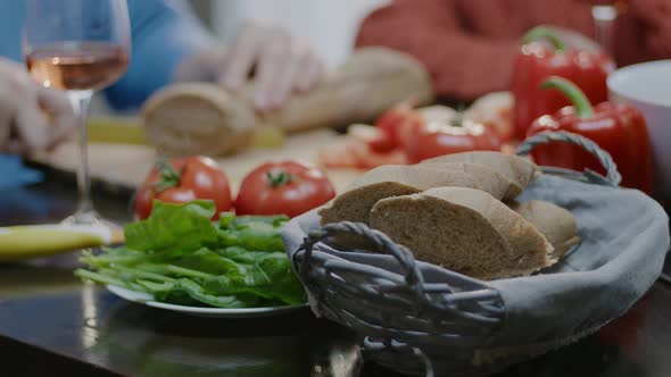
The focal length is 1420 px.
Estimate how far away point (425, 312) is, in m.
0.842
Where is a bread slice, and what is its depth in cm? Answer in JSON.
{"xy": [406, 186], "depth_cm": 91.3}
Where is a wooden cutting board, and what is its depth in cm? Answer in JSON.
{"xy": [234, 166], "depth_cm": 149.8}
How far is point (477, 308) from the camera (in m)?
0.842
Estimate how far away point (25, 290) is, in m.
1.053
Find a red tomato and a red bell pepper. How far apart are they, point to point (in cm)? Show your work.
Red tomato: pixel (184, 185), depth ~ 115.3 cm
Red bell pepper: pixel (599, 130), depth ~ 116.6 cm
Offset across the image ~ 34.3 cm
Depth offset = 116.6 - 115.3 = 1.3 cm
Total distance = sqrt(offset across the image**2 + depth offset**2) = sqrt(34.3**2 + 1.3**2) = 34.3 cm
